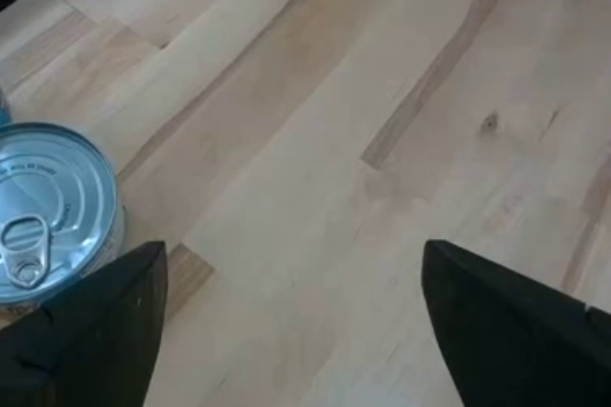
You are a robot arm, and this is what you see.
[INFO] the tin can at (x=20, y=228) left-right relation to gripper: left
[INFO] the tin can at (x=20, y=228) observed depth: 22 centimeters
